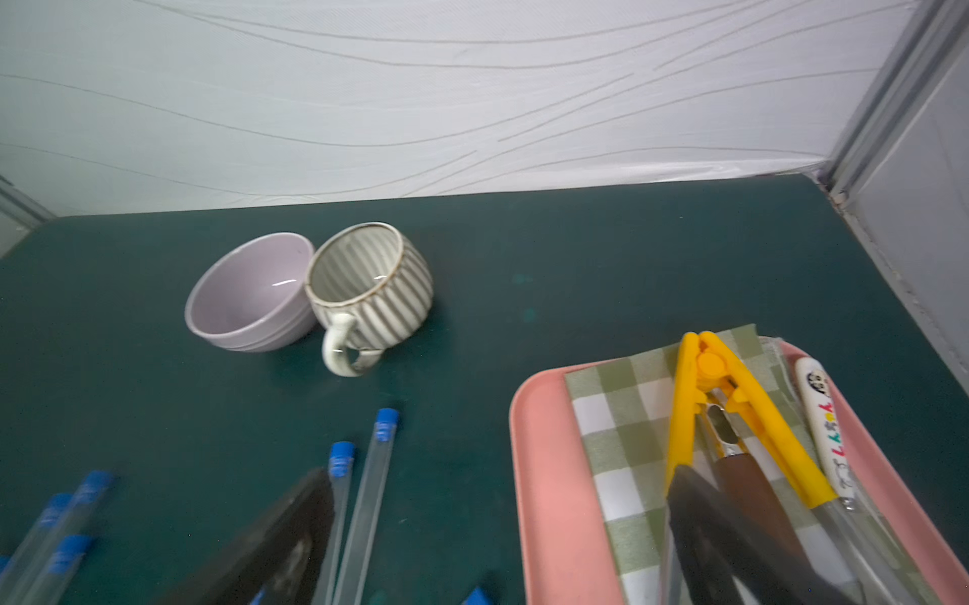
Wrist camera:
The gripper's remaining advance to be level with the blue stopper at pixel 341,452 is 12.2 centimetres.
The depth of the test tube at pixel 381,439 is 27.1 centimetres.
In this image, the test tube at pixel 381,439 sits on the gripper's left.
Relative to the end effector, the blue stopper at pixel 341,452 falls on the left.
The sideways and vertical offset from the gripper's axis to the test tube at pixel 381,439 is 9.2 centimetres to the left and 13.0 centimetres down.
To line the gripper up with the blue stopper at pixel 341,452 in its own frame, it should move 12.1 centimetres to the left and 13.3 centimetres down.
